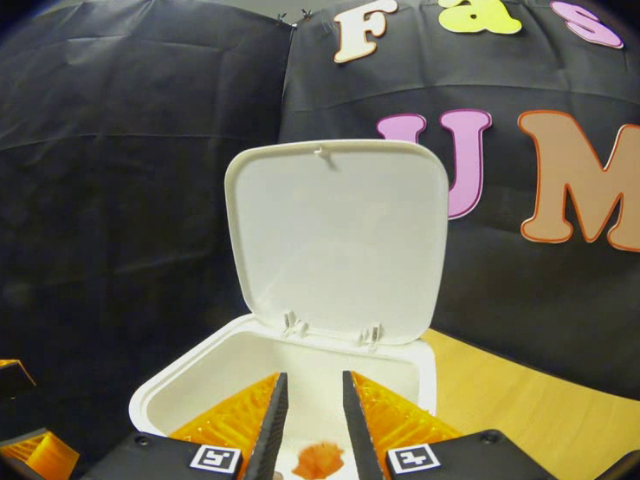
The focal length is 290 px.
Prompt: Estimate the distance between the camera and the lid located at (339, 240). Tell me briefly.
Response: Roughly 23.5 centimetres.

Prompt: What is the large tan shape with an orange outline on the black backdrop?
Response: A letter M

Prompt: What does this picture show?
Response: A robot gripper with orange fingers reaches over an open container on a wooden surface, with colorful letters on a black backdrop behind it.

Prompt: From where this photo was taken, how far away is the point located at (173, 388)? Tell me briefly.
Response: I'd say 19.4 centimetres.

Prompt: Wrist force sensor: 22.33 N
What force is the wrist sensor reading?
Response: 22.33 N

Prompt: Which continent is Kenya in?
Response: Africa

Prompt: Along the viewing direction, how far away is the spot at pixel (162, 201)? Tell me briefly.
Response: 95.4 centimetres from the camera.

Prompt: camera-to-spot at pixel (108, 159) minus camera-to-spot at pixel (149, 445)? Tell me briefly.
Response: Around 74.0 centimetres deeper.

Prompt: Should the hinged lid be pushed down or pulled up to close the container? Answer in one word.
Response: Down

